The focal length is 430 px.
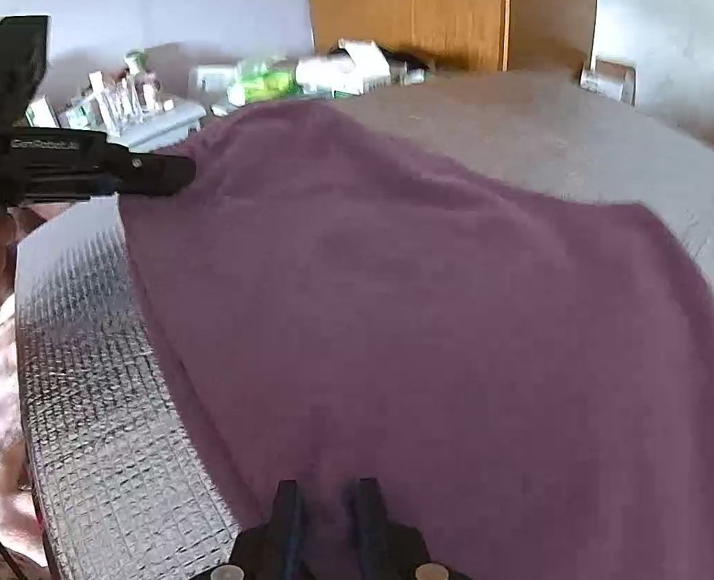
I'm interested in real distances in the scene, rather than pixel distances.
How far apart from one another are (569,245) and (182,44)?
148.9 centimetres

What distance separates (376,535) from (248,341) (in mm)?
92

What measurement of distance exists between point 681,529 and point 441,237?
0.158m

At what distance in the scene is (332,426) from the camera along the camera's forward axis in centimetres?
12.6

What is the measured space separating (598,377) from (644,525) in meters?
0.056

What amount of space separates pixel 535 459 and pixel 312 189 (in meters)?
0.177

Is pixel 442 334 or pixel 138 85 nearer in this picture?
pixel 442 334

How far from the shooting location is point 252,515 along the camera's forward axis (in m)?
0.108

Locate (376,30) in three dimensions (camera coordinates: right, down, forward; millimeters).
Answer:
(77, -860, 1210)

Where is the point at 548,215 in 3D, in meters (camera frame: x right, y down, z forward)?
(0.102, -0.044, 0.212)

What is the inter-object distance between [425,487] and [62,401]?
0.154 metres

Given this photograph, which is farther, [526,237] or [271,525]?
[526,237]

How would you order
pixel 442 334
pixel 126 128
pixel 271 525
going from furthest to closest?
pixel 126 128, pixel 442 334, pixel 271 525

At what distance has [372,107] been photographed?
39.0 centimetres

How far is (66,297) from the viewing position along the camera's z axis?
205 mm

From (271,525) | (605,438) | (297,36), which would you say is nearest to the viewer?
(271,525)

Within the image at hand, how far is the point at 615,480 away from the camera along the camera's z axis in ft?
0.355

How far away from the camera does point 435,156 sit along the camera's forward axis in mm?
267

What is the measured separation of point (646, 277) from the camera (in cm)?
17.2

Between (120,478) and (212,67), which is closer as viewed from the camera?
(120,478)

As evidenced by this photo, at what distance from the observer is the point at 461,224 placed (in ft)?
0.670

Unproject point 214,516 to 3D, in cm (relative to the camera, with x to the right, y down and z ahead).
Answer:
(-4.4, 6.8, 11.2)

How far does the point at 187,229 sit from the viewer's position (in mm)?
215
